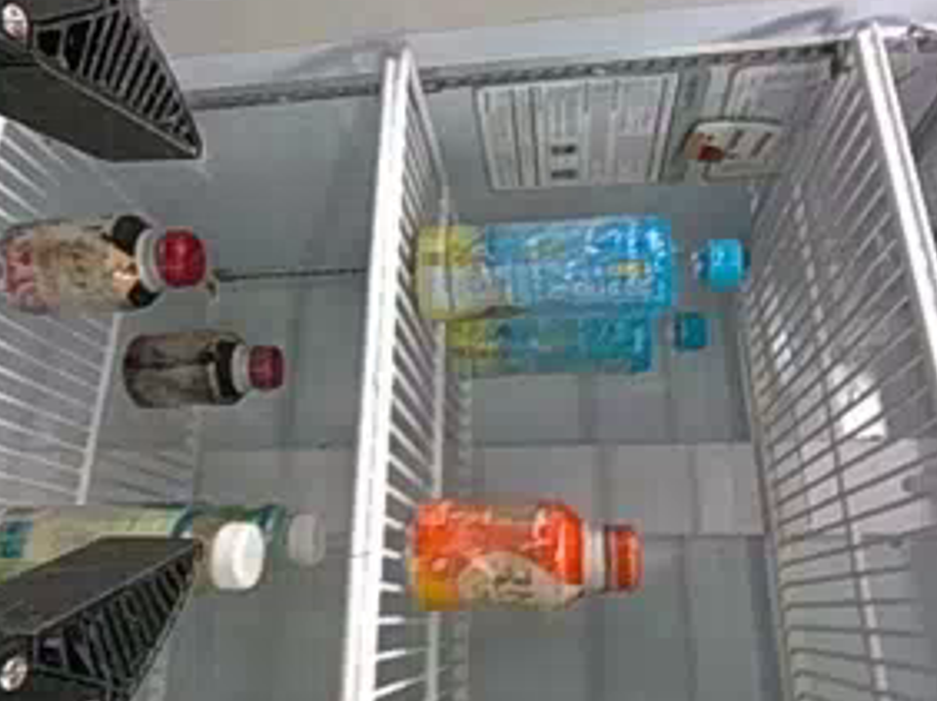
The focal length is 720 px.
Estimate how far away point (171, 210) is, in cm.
66.5
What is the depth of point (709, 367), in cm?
71.8
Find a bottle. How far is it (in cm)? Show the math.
Position in the image: (520, 556)
Endpoints: (413, 554), (639, 554)
Apparent span = 639 - 413 = 226 px
Actual span ≈ 12.8 cm
Distance from the camera = focal length * actual span / apparent span = 720 * 12.8 / 226 = 40.8 cm
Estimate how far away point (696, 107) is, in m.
0.522
